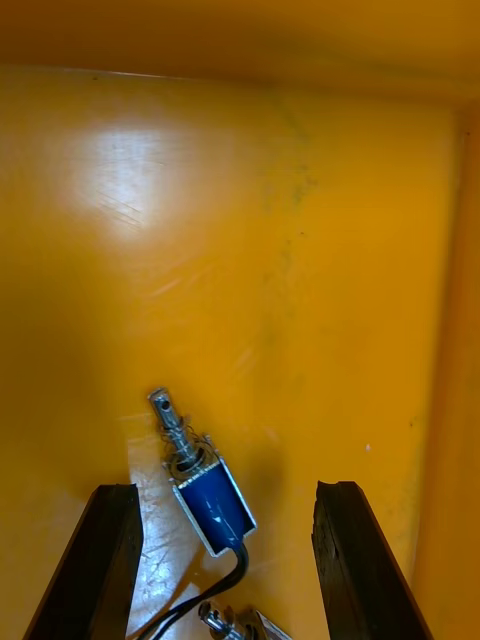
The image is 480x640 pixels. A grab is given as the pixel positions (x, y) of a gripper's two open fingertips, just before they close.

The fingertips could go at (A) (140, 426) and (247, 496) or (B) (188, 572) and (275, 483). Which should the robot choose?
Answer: B

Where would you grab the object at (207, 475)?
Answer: [[151, 532], [265, 460]]

